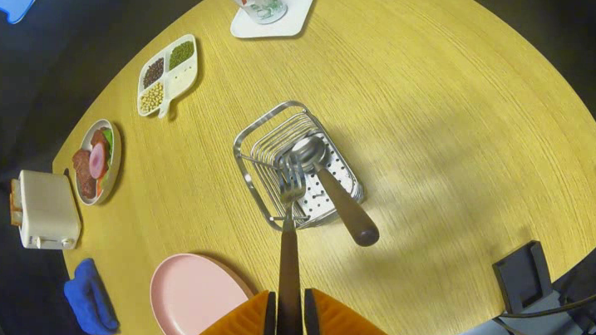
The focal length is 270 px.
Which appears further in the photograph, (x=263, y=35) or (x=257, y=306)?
(x=263, y=35)

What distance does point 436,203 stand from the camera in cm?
25.1

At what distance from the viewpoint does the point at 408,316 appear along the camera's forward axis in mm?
234

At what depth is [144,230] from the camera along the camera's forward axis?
16.23 inches

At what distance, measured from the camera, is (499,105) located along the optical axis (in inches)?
9.30

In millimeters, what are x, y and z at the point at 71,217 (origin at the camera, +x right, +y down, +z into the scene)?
(-561, 129, 493)

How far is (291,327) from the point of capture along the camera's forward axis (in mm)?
104

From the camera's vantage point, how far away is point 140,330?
15.26 inches

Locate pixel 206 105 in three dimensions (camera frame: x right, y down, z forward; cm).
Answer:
(-14.2, -11.5, 40.2)

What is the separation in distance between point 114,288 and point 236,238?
38.5cm

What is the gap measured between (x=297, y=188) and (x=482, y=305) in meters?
0.258

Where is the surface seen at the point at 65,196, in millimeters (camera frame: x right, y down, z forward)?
(-617, 73, 523)

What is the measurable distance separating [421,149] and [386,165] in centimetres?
4.4

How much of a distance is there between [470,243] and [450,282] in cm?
5.0

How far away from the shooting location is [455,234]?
0.236 meters

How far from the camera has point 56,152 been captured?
0.712 m

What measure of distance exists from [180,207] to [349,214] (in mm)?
317

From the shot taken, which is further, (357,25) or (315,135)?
(357,25)

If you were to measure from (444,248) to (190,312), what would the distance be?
36.3cm

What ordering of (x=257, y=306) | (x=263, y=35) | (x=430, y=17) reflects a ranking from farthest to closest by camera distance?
1. (x=263, y=35)
2. (x=430, y=17)
3. (x=257, y=306)

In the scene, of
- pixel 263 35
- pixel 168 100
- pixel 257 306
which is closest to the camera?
pixel 257 306

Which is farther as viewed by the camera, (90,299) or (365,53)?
(90,299)

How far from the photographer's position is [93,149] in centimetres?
49.4
